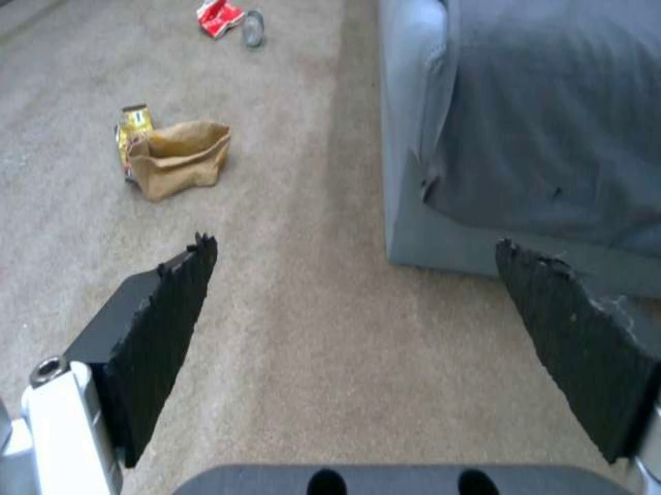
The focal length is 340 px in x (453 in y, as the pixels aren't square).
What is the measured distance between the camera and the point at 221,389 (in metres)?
0.429

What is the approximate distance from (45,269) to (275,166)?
40.5cm

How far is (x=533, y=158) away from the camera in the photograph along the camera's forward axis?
35.0 centimetres

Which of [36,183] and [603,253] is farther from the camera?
[36,183]

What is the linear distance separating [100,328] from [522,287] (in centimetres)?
11.9

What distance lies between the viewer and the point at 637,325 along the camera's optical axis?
76mm

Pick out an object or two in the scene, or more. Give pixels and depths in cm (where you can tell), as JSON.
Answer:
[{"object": "red-and-white packet", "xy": [219, 15]}, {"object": "gold snack wrapper", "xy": [130, 130]}, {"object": "small clear bottle", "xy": [253, 19]}, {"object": "crumpled brown paper bag", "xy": [180, 157], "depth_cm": 62.3}]

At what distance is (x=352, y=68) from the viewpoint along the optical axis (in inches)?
37.49

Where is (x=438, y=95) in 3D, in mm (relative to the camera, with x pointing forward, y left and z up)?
(329, -106, 114)

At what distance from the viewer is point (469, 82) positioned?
1.045ft

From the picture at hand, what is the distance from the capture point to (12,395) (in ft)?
1.363

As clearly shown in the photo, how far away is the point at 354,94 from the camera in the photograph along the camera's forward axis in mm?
868

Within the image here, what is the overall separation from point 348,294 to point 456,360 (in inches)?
6.72

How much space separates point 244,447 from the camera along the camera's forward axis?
0.393 meters

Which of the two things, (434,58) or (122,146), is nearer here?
(434,58)

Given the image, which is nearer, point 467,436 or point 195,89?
point 467,436

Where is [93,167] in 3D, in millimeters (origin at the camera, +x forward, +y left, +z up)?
(665, 476, 124)

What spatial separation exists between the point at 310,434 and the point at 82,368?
0.373 m
